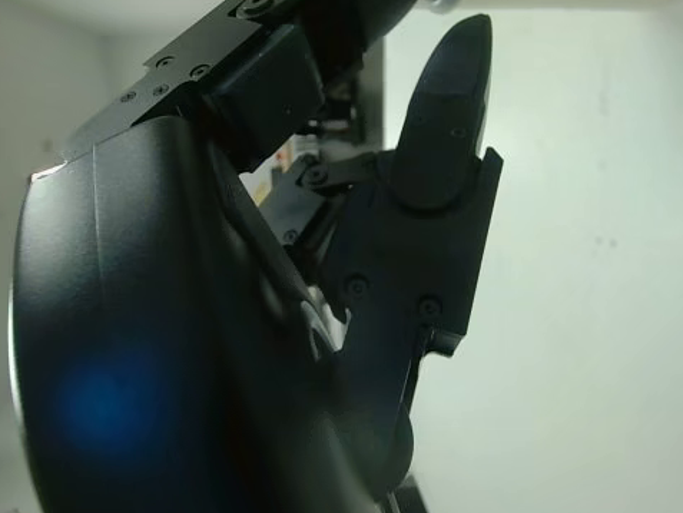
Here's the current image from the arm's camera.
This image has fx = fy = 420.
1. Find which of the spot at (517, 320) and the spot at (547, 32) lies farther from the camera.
The spot at (517, 320).
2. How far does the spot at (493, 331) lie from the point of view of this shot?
39.1 centimeters.
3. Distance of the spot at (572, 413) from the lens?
30.6 centimeters.
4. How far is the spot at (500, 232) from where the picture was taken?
35.5 centimeters.
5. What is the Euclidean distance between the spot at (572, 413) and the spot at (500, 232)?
14.2 centimeters.
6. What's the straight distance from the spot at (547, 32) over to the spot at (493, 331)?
24.6 centimeters.
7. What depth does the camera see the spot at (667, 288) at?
22.0 centimeters.
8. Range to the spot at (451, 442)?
51.2 centimeters.
